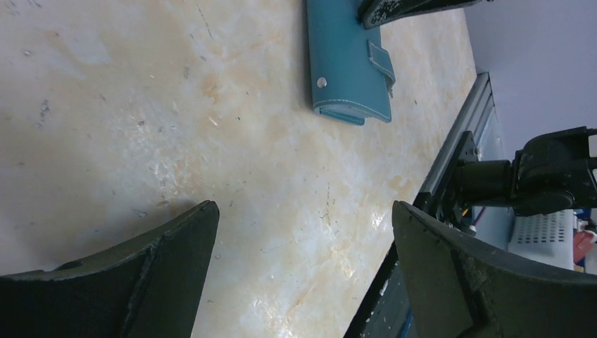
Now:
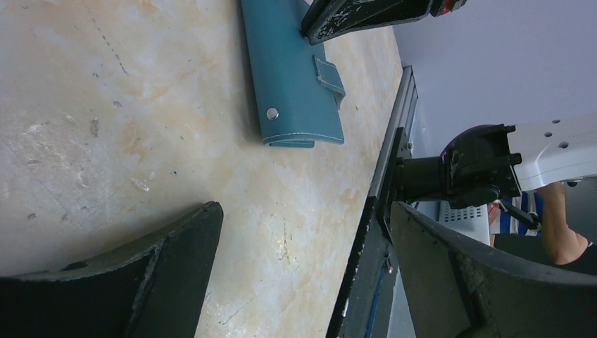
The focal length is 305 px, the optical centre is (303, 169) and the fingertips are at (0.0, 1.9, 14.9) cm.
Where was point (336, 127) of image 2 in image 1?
[383, 105]
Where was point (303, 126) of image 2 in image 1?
[350, 96]
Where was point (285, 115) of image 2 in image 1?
[333, 84]
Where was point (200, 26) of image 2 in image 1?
[271, 9]
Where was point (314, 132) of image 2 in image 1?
[359, 103]
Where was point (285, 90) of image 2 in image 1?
[336, 65]
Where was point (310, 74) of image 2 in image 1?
[363, 55]
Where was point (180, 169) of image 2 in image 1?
[243, 116]
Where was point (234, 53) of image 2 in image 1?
[297, 34]
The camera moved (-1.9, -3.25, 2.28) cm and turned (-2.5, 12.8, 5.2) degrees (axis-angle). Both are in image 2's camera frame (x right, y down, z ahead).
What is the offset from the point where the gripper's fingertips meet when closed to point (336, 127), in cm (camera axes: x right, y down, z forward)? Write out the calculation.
Match in image 1: (383, 105)
Lens distortion: small
With the camera's turn undone = (383, 105) rotated by (2.5, -12.8, -5.2) degrees = (307, 89)
Shift in y = 89 − 127 = -38 px
Pixels from centre = 89 − 169 = -80 px
Depth = (focal length × move down − pixels from centre × move ahead) / shift = (305 × (-3.25) − (-80) × 2.28) / (-38) = (-991.25 − (-182.4)) / (-38) = -808.85 / (-38) = 21.3 cm
Right of the camera = (x − centre x) × depth / focal length = (336 − 303) × 21.3 / 305 = 2.3 cm
Down from the camera = (y − centre y) × depth / focal length = (127 − 169) × 21.3 / 305 = -2.9 cm
From the fingertips = (right, down, depth) − fingertips = (2.3, -2.9, 21.3) − (0.0, 1.9, 14.9) = (2.3, -4.8, 6.4) cm
Between the fingers? no
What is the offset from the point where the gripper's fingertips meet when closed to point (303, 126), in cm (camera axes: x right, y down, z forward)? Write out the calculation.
Match in image 1: (350, 96)
Lens distortion: small
With the camera's turn undone = (350, 96) rotated by (2.5, -12.8, -5.2) degrees = (274, 81)
Shift in y = 81 − 126 = -45 px
Pixels from centre = 81 − 169 = -88 px
Depth = (focal length × move down − pixels from centre × move ahead) / shift = (305 × (-3.25) − (-88) × 2.28) / (-45) = (-991.25 − (-200.64)) / (-45) = -790.61 / (-45) = 17.6 cm
Right of the camera = (x − centre x) × depth / focal length = (303 − 303) × 17.6 / 305 = 0.0 cm
Down from the camera = (y − centre y) × depth / focal length = (126 − 169) × 17.6 / 305 = -2.5 cm
From the fingertips = (right, down, depth) − fingertips = (0.0, -2.5, 17.6) − (0.0, 1.9, 14.9) = (0.0, -4.4, 2.7) cm
Between the fingers? no
